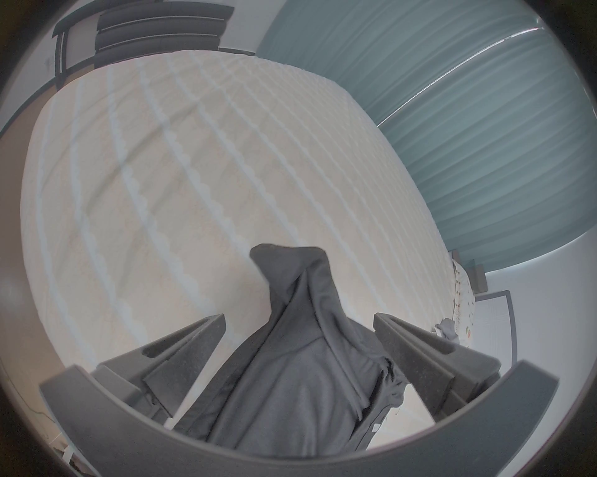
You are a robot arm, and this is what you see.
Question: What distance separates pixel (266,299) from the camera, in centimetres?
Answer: Approximately 18.8 cm

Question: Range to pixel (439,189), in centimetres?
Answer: Approximately 103.2 cm

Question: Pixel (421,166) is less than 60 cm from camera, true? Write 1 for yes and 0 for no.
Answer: 0

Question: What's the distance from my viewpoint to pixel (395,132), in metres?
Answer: Approximately 1.026 m

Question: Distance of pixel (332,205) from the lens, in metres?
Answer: Approximately 0.309 m

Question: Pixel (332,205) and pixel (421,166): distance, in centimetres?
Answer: Approximately 129.2 cm

